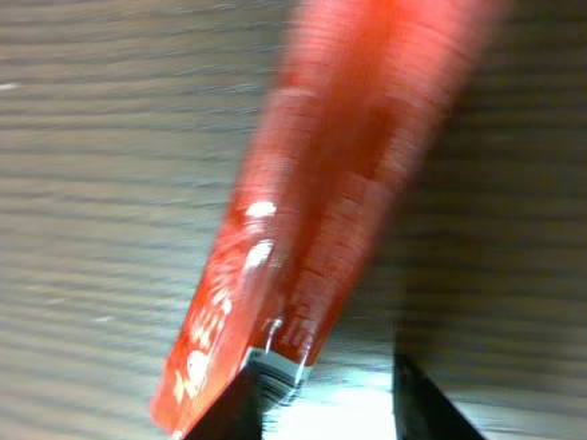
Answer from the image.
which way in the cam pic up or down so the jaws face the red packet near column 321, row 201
Up

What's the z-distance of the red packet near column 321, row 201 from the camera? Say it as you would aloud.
Three inches

